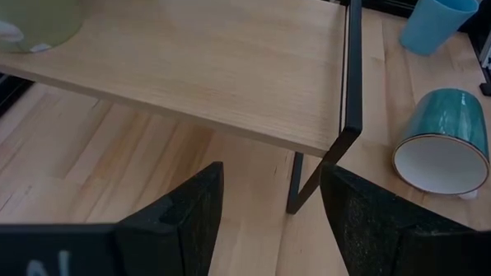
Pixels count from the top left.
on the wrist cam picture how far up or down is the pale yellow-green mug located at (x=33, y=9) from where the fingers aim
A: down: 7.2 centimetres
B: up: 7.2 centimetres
B
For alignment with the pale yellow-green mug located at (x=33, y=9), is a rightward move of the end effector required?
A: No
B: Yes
A
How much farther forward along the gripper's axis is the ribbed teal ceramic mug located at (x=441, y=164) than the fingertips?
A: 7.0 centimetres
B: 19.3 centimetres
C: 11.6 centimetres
B
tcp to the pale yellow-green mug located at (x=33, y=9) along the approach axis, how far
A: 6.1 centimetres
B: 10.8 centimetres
B
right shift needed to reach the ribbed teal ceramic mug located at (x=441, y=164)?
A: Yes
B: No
A
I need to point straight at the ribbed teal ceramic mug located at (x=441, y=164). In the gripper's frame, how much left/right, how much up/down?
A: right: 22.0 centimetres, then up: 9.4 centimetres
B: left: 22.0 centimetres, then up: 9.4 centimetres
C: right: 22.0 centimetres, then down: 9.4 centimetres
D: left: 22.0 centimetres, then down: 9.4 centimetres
C
